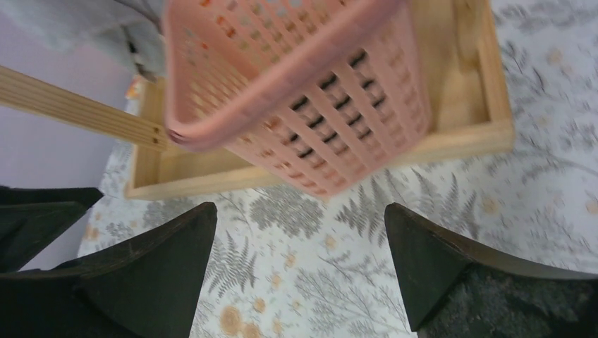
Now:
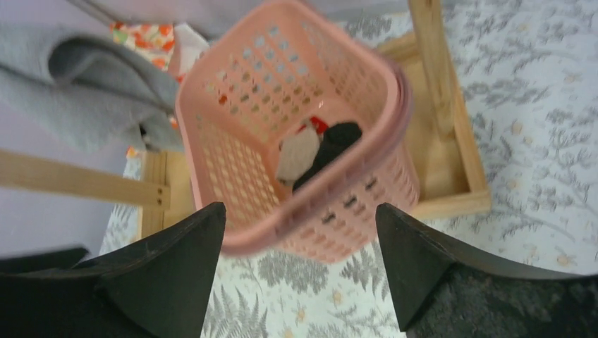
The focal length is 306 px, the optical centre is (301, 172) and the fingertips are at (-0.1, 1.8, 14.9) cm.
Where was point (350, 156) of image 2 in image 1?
[338, 21]
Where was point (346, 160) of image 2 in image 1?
[333, 26]
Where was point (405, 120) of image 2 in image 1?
out of view
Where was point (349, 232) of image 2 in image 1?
[342, 151]
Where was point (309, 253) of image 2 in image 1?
[295, 177]
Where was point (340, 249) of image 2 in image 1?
[332, 176]
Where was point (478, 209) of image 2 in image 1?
[498, 145]
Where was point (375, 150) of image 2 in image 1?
[371, 12]
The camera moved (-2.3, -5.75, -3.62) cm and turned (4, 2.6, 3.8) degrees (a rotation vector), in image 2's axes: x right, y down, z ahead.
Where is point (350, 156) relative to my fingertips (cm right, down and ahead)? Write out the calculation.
In image 1: (338, 21)
Lens distortion: small
Corrected for the turn = (338, 21) rotated by (-4, -2.6, -3.8) degrees = (314, 46)
Parallax in y = 46 − 156 = -110 px
Pixels from centre = 46 − 172 = -126 px
Depth = (focal length × move down − pixels from centre × move ahead) ÷ parallax = (306 × (-5.75) − (-126) × (-3.62)) ÷ (-110) = (-1759.5 − 456.12) ÷ (-110) = -2215.62 ÷ (-110) = 20.1 cm
Right of the camera = (x − centre x) × depth ÷ focal length = (350 − 301) × 20.1 ÷ 306 = 3.2 cm
Down from the camera = (y − centre y) × depth ÷ focal length = (156 − 172) × 20.1 ÷ 306 = -1.1 cm
From the fingertips = (right, down, depth) − fingertips = (3.2, -1.1, 20.1) − (-0.1, 1.8, 14.9) = (3.3, -2.9, 5.2) cm
If I closed now, would that point be between the fingertips? no
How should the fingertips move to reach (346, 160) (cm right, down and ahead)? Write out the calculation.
In image 1: (333, 26)
Lens distortion: small
Corrected for the turn = (333, 26) rotated by (-4, -2.6, -3.8) degrees = (310, 51)
Parallax in y = 51 − 160 = -109 px
Pixels from centre = 51 − 172 = -121 px
Depth = (focal length × move down − pixels from centre × move ahead) ÷ parallax = (306 × (-5.75) − (-121) × (-3.62)) ÷ (-109) = (-1759.5 − 438.02) ÷ (-109) = -2197.52 ÷ (-109) = 20.2 cm
Right of the camera = (x − centre x) × depth ÷ focal length = (346 − 301) × 20.2 ÷ 306 = 3.0 cm
Down from the camera = (y − centre y) × depth ÷ focal length = (160 − 172) × 20.2 ÷ 306 = -0.8 cm
From the fingertips = (right, down, depth) − fingertips = (3.0, -0.8, 20.2) − (-0.1, 1.8, 14.9) = (3.1, -2.6, 5.3) cm
If I closed now, would that point be between the fingertips? no
